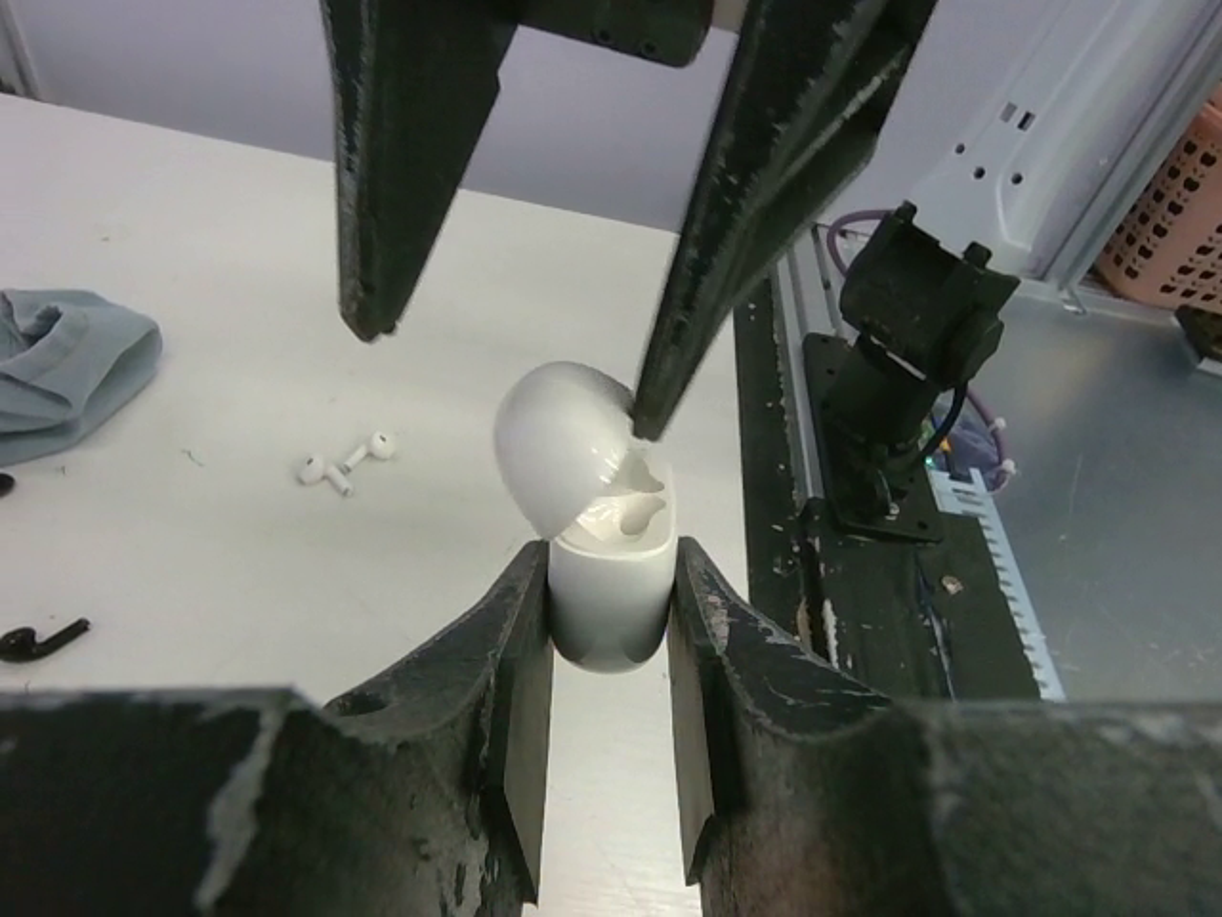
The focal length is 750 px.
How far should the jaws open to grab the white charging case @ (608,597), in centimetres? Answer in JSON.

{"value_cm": 2.2}

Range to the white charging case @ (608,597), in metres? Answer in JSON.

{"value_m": 0.111}

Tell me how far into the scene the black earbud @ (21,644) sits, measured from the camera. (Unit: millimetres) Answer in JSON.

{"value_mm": 301}

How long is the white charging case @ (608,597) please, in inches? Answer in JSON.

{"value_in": 2.0}

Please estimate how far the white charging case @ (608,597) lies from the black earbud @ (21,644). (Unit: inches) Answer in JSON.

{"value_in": 12.3}

